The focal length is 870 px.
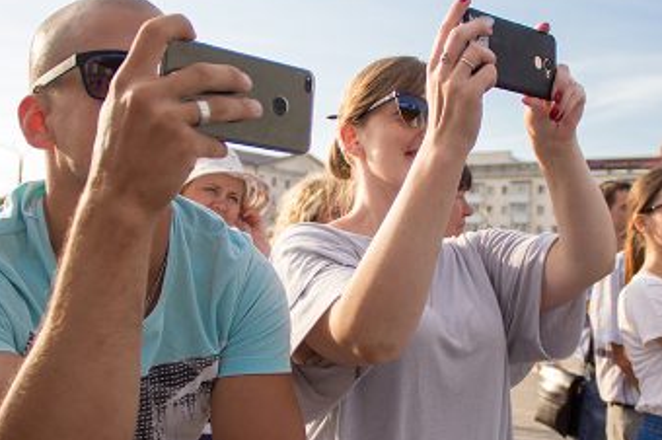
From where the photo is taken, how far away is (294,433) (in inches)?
55.1

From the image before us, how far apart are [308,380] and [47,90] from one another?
0.72 m

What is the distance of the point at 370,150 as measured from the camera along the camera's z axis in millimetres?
2005

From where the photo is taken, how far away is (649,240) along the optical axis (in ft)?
10.00

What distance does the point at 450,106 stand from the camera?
1.55m

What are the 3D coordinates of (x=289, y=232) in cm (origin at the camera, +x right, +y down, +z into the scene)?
(-9, 3, 197)

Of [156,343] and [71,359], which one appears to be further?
[156,343]

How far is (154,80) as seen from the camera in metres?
0.96

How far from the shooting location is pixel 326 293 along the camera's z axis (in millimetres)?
1683

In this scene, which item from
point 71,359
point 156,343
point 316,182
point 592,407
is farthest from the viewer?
point 592,407

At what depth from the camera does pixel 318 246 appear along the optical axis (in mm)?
1875

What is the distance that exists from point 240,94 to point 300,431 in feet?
2.06

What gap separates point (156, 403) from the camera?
4.52ft

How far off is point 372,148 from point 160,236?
0.74m

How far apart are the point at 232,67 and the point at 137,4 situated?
17.1 inches

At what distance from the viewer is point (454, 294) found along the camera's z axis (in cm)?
189

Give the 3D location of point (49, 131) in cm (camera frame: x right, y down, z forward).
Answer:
(-42, -13, 137)

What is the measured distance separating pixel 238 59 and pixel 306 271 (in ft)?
2.59

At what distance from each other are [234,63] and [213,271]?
48cm

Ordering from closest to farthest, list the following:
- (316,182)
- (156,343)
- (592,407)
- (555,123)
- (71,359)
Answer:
(71,359) < (156,343) < (555,123) < (316,182) < (592,407)

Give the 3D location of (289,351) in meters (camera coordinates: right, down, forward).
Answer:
(-0.07, 0.22, 1.49)

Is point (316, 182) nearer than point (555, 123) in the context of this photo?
No

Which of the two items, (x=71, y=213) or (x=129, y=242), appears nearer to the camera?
(x=129, y=242)
